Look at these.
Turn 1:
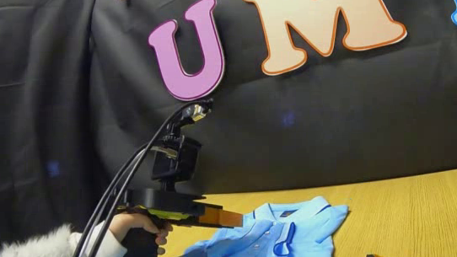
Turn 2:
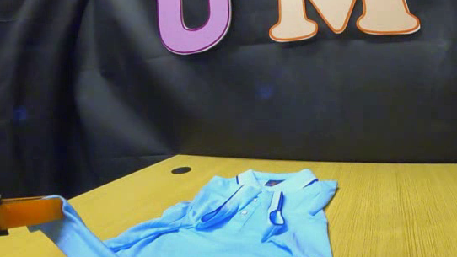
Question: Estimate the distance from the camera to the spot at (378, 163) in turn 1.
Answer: It's about 55.4 cm away.

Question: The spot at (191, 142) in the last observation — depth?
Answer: Looks like 80.9 cm.

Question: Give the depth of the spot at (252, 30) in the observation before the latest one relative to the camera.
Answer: Depth: 66.9 cm.

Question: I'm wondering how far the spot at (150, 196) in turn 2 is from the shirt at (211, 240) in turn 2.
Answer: I get 24.3 cm.

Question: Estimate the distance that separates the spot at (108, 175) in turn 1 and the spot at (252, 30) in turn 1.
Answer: Looks like 79.9 cm.

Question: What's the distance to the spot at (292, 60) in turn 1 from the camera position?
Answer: The spot at (292, 60) in turn 1 sits about 62.4 cm away.

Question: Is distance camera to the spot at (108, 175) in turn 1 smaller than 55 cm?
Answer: No

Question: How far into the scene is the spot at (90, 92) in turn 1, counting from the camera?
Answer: 99.5 cm.

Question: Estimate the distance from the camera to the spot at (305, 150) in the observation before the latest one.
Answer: Roughly 65.2 cm from the viewpoint.

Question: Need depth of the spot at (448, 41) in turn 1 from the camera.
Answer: It's 41.5 cm away.

